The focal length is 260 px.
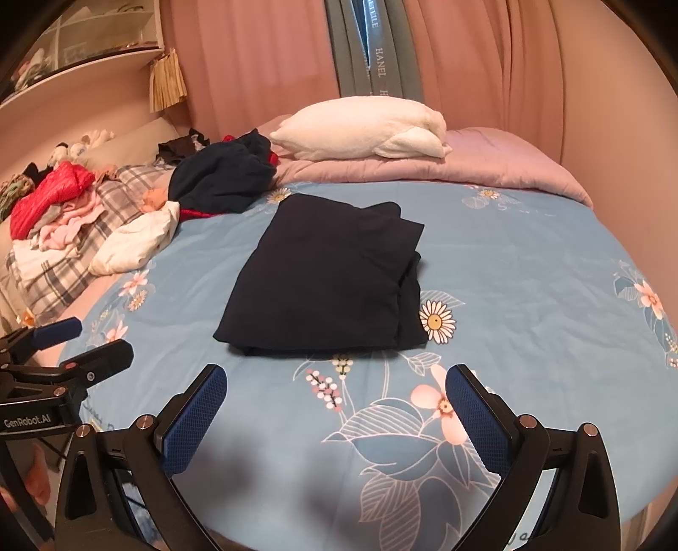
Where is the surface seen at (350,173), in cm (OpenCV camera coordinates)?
(3.4, -34.1, 69.9)

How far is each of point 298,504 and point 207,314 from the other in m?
0.32

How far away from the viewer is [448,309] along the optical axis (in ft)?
1.06

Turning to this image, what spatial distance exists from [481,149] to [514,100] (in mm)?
691

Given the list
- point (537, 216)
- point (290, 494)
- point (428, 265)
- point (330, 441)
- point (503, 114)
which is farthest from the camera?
point (503, 114)

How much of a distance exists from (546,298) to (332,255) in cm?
32.8

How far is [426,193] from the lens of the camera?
2.006 feet

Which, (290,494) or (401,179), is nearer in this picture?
(290,494)

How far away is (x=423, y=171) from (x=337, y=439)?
679 millimetres

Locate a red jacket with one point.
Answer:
(51, 197)

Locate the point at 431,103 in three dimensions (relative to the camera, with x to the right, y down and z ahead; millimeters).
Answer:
(470, -956, 1017)

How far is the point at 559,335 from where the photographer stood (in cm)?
25.1

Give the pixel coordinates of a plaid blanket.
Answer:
(55,271)

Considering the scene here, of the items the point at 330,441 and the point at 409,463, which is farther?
the point at 330,441

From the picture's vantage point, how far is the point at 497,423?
0.214 feet

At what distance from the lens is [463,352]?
0.894ft

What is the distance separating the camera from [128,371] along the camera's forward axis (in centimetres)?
31.3

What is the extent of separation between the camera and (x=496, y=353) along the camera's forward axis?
0.855ft

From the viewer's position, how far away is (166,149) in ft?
3.15
